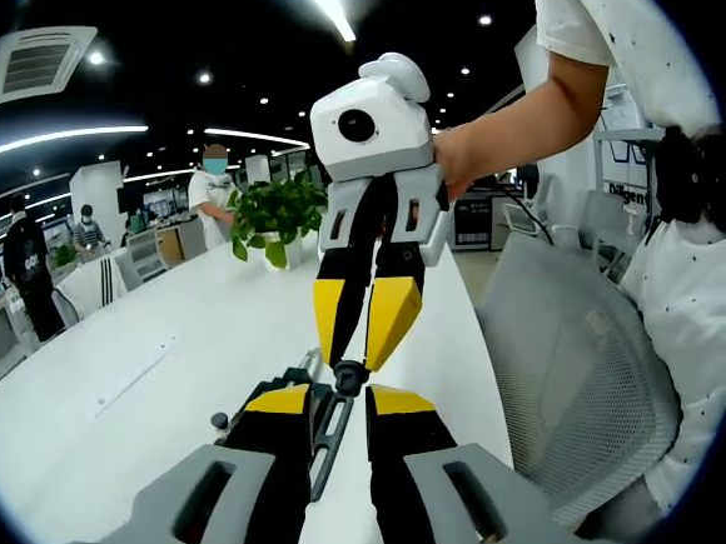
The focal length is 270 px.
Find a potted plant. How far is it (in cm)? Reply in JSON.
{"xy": [277, 213], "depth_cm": 76.4}
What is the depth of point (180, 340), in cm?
49.5
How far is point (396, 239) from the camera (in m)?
0.143
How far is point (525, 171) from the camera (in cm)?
213.7
